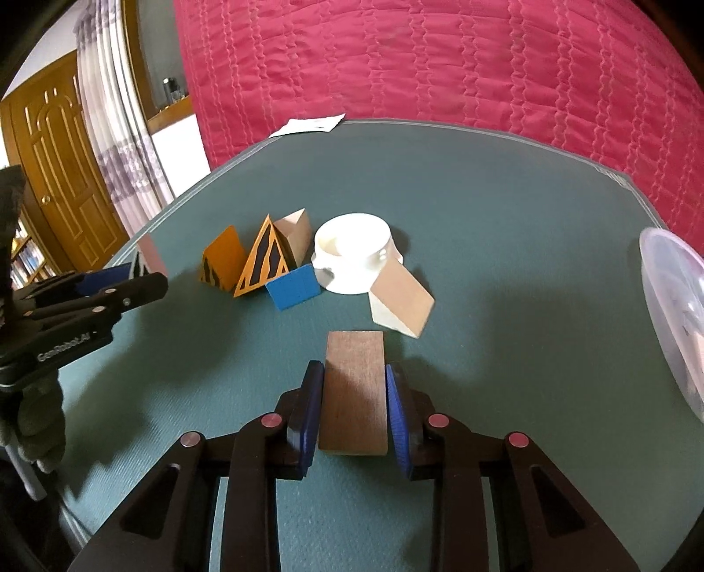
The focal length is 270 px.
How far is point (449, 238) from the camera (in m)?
0.196
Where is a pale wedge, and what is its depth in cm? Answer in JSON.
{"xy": [401, 304], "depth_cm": 14.6}
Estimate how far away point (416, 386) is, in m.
0.126
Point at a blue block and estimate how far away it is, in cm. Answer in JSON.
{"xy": [294, 286], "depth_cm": 16.1}
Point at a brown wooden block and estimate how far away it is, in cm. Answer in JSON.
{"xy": [355, 392], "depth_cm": 11.1}
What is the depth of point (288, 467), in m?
0.063
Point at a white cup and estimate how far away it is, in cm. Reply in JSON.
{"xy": [354, 253], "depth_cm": 16.2}
